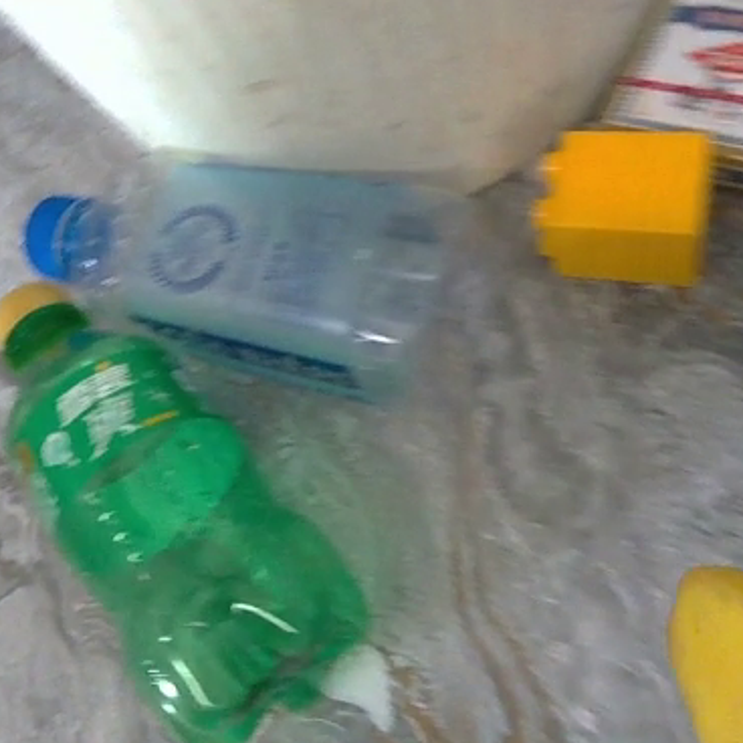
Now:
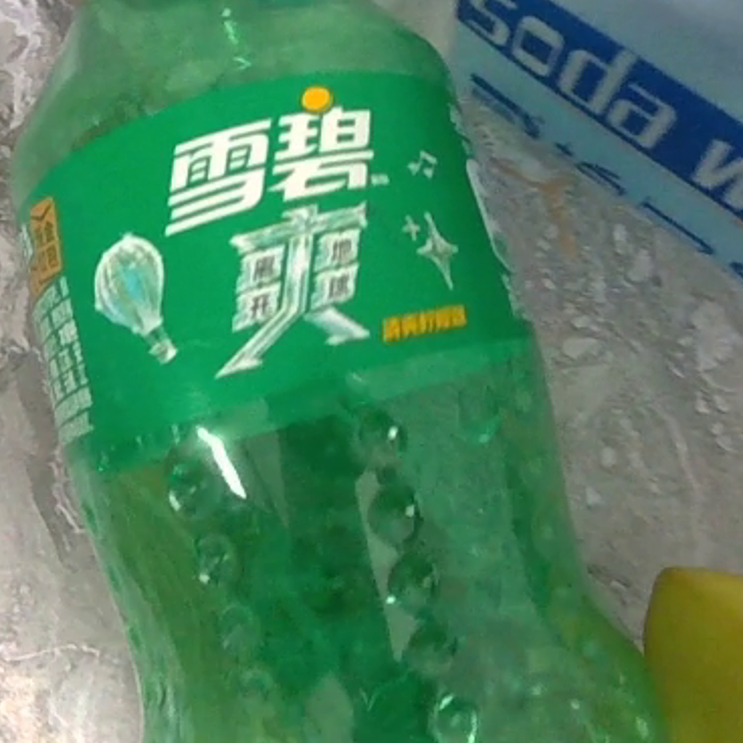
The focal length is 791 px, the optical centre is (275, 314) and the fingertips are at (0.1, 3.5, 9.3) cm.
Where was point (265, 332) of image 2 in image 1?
[105, 439]
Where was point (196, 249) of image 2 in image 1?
[73, 427]
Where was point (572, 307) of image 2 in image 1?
[278, 434]
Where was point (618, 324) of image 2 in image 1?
[300, 433]
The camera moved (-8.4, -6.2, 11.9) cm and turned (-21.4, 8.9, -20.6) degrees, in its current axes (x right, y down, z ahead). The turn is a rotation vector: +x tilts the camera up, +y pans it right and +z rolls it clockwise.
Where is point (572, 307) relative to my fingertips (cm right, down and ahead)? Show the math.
Same point in image 1: (278, 434)
Lens distortion: small
Corrected for the turn = (278, 434) rotated by (21.4, -8.9, 20.6) degrees = (165, 110)
Parallax in x = 165 - 572 = -407 px
Pixels from centre = 165 - 275 = -110 px
Depth = (focal length * move right - pixels from centre * move ahead) / parallax = (791 * (-8.4) - (-110) * 11.9) / (-407) = (-6644.4 - (-1309)) / (-407) = -5335.4 / (-407) = 13.1 cm
Right of the camera = (x - centre x) * depth / focal length = (572 - 275) * 13.1 / 791 = 4.9 cm
Down from the camera = (y - centre y) * depth / focal length = (307 - 314) * 13.1 / 791 = -0.1 cm
Offset = (right, down, depth) - fingertips = (4.9, -0.1, 13.1) - (0.1, 3.5, 9.3) = (4.8, -3.6, 3.8) cm
If I closed now, would that point be between the fingertips? no
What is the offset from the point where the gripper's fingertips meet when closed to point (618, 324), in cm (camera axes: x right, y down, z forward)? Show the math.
Same point in image 1: (300, 433)
Lens distortion: small
Corrected for the turn = (300, 433) rotated by (21.4, -8.9, 20.6) degrees = (187, 118)
Parallax in x = 187 - 618 = -431 px
Pixels from centre = 187 - 275 = -88 px
Depth = (focal length * move right - pixels from centre * move ahead) / parallax = (791 * (-8.4) - (-88) * 11.9) / (-431) = (-6644.4 - (-1047.2)) / (-431) = -5597.2 / (-431) = 13.0 cm
Right of the camera = (x - centre x) * depth / focal length = (618 - 275) * 13.0 / 791 = 5.6 cm
Down from the camera = (y - centre y) * depth / focal length = (324 - 314) * 13.0 / 791 = 0.2 cm
Offset = (right, down, depth) - fingertips = (5.6, 0.2, 13.0) - (0.1, 3.5, 9.3) = (5.5, -3.3, 3.7) cm
If I closed now, would that point be between the fingertips? no
